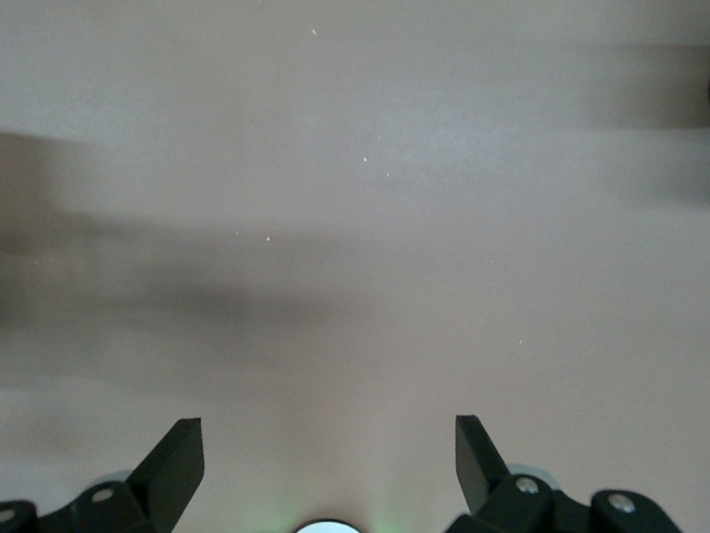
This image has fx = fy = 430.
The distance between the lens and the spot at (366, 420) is 65.6 cm.
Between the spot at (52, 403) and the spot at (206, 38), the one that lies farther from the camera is the spot at (52, 403).
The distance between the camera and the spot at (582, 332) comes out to 61.5 cm.
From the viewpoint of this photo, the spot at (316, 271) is 60.9 cm away.
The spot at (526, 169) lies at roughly 57.0 cm from the camera.
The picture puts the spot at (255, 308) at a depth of 62.3 cm.
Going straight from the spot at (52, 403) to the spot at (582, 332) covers 81.4 cm.
